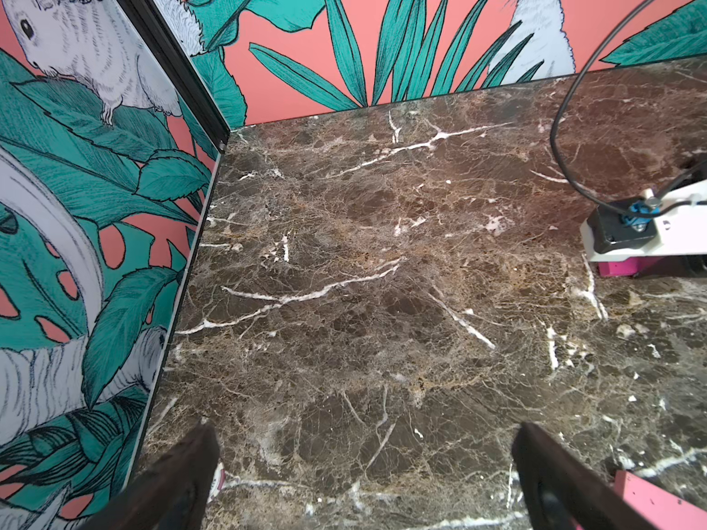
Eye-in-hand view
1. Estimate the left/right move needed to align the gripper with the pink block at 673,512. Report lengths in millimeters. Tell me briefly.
225 mm right or so.
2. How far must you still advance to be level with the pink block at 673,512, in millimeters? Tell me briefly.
Still 60 mm.
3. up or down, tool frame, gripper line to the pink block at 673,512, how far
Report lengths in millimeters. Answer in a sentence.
Moving 163 mm down aligns it.
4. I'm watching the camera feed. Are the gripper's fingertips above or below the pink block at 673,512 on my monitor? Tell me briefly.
In the photo, the gripper's fingertips are above the pink block at 673,512.
